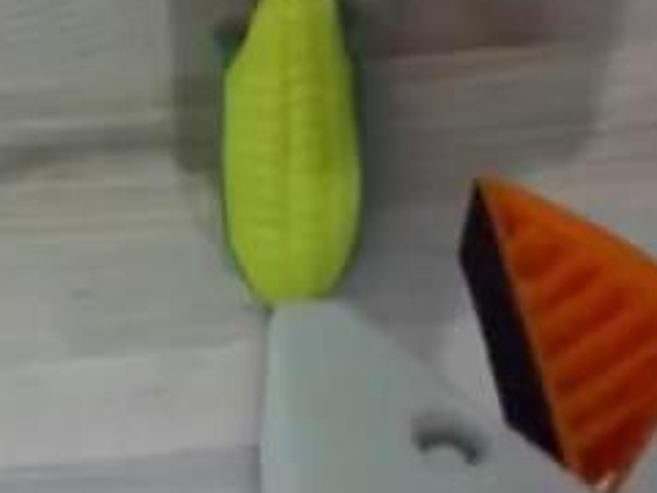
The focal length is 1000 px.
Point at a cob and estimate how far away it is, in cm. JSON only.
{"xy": [291, 143], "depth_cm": 21.9}
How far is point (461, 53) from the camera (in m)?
0.240
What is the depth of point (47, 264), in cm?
26.6
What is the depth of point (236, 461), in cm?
30.8
